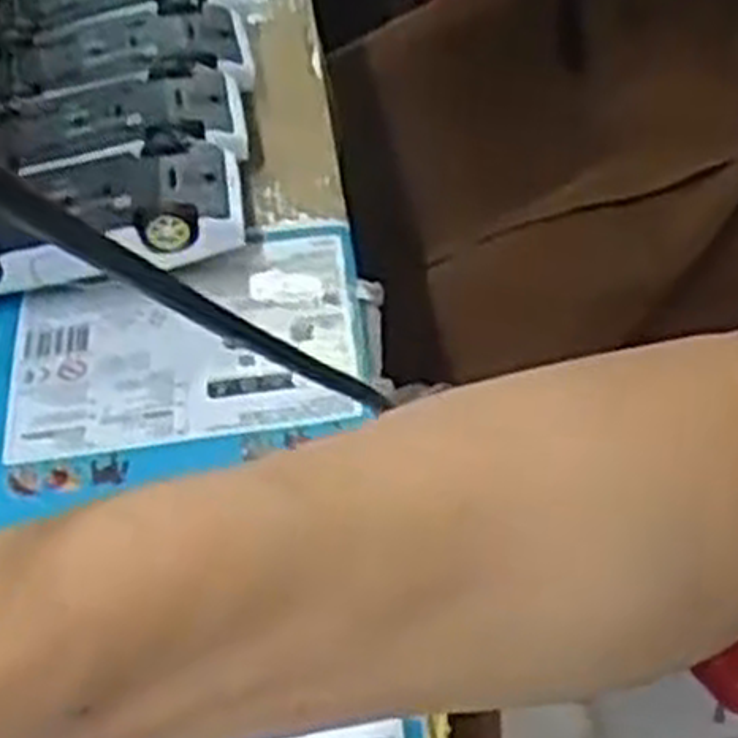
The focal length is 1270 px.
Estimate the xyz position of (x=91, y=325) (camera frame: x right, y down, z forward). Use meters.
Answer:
(-0.112, -0.017, 0.523)

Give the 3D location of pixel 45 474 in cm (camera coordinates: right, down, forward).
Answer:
(-11.8, 3.9, 46.9)

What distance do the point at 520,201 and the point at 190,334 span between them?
0.471m

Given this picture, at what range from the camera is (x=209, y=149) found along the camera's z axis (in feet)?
1.787

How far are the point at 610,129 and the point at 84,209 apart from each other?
1.488 ft

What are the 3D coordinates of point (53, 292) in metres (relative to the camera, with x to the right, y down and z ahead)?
(-0.129, -0.031, 0.529)

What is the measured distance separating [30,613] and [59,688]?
0.040 feet

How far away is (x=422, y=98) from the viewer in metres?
0.924

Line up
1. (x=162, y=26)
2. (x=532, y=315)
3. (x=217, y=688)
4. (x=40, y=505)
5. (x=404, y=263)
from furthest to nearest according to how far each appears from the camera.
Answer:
(x=404, y=263) → (x=532, y=315) → (x=162, y=26) → (x=40, y=505) → (x=217, y=688)

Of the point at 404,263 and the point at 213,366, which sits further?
the point at 404,263

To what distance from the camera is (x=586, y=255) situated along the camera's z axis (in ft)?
2.685

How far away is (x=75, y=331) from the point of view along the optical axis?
0.519 meters

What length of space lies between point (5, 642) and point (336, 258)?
36.9 centimetres

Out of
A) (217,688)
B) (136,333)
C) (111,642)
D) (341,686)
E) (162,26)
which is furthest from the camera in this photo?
(162,26)

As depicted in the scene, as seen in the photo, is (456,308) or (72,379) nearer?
(72,379)

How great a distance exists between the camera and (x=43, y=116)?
58.0 cm

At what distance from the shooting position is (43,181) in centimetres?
54.3

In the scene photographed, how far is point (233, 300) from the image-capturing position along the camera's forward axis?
526 millimetres

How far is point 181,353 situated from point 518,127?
1.537 feet

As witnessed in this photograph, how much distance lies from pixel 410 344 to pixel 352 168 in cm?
13.9

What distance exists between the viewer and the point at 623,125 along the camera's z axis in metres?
0.858

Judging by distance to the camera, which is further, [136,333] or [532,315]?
[532,315]

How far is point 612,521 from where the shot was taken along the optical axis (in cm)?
28.7
